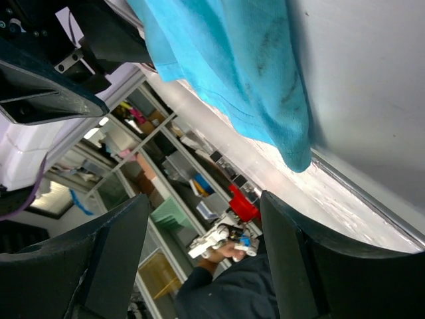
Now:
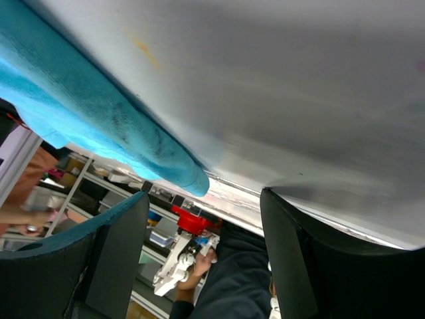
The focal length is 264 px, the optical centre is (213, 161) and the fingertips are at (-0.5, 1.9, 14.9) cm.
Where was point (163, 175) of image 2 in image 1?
[272, 132]
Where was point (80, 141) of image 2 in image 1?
[191, 77]
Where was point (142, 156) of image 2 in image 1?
[259, 102]
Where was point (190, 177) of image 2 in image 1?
[298, 144]
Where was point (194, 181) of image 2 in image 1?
[300, 151]
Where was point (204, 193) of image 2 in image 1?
[301, 169]
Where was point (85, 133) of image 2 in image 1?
[210, 60]
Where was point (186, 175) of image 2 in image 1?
[296, 140]
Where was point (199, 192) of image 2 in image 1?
[298, 166]
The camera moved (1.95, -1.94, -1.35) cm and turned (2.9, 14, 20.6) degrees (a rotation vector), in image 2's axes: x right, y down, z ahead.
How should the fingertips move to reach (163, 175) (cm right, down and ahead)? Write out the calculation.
Match in image 1: (272, 132)
Lens distortion: small
Corrected for the turn = (272, 132) rotated by (-2.9, -14, -20.6) degrees = (197, 139)
Shift in y = 139 - 175 = -36 px
Pixels from centre = 139 - 161 = -22 px
Depth = (focal length * move down - pixels from centre * move ahead) / shift = (264 * (-1.94) - (-22) * (-1.35)) / (-36) = (-512.16 - 29.7) / (-36) = -541.86 / (-36) = 15.1 cm
Right of the camera = (x - centre x) * depth / focal length = (163 - 213) * 15.1 / 264 = -2.9 cm
Down from the camera = (y - centre y) * depth / focal length = (175 - 161) * 15.1 / 264 = 0.8 cm
Offset = (right, down, depth) - fingertips = (-2.9, 0.8, 15.1) - (-0.5, 1.9, 14.9) = (-2.4, -1.1, 0.2) cm
Would closing now pinch that exact spot? maybe
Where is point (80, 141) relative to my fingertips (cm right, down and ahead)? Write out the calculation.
Match in image 1: (191, 77)
Lens distortion: small
Corrected for the turn = (191, 77) rotated by (-2.9, -14, -20.6) degrees = (97, 112)
Shift in y = 112 - 141 = -29 px
Pixels from centre = 112 - 161 = -49 px
Depth = (focal length * move down - pixels from centre * move ahead) / shift = (264 * (-1.94) - (-49) * (-1.35)) / (-29) = (-512.16 - 66.15) / (-29) = -578.31 / (-29) = 19.9 cm
Right of the camera ≈ -10.2 cm
Down from the camera ≈ -1.5 cm
Offset = (right, down, depth) - fingertips = (-10.2, -1.5, 19.9) - (-0.5, 1.9, 14.9) = (-9.7, -3.4, 5.0) cm
Would closing now pinch that exact spot? no
